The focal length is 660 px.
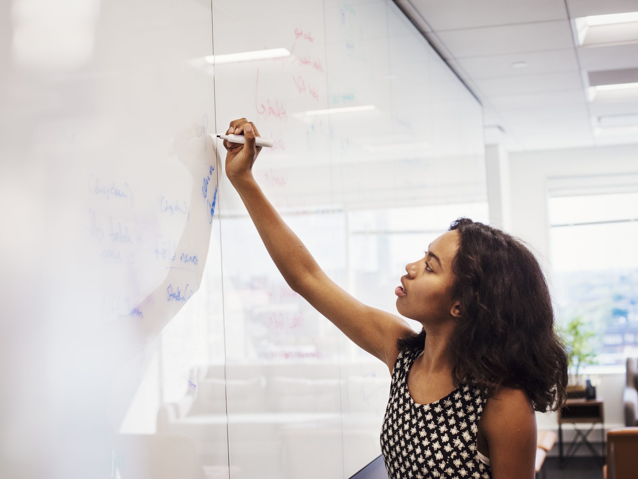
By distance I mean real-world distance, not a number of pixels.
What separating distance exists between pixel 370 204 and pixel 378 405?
2.24ft

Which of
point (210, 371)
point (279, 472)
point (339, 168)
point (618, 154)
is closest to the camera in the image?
point (210, 371)

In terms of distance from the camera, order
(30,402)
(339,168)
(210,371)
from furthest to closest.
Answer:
(339,168) → (210,371) → (30,402)

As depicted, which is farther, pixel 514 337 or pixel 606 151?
pixel 606 151

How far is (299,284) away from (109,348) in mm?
588

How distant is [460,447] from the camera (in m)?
1.28

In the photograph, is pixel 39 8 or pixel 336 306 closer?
pixel 39 8

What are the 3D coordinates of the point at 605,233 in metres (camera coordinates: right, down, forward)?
(2.95, -0.06, 6.81)

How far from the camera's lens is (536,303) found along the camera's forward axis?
4.33 ft

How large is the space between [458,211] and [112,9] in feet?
9.03

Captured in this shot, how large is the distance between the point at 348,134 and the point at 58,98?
1202mm

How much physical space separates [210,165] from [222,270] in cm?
21

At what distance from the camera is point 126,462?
100cm

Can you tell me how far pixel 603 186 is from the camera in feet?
22.2

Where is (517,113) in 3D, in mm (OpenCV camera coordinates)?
(1486, -943, 4947)

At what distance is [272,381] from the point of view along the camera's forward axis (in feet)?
4.93

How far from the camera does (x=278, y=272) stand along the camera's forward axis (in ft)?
5.13

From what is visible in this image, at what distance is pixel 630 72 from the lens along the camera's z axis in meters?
3.91

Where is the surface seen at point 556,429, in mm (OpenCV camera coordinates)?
(2361, 1881, 6553)

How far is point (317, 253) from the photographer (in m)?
1.77

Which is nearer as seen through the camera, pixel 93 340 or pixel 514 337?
pixel 93 340

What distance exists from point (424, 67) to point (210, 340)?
2.15m

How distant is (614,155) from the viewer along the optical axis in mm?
6703
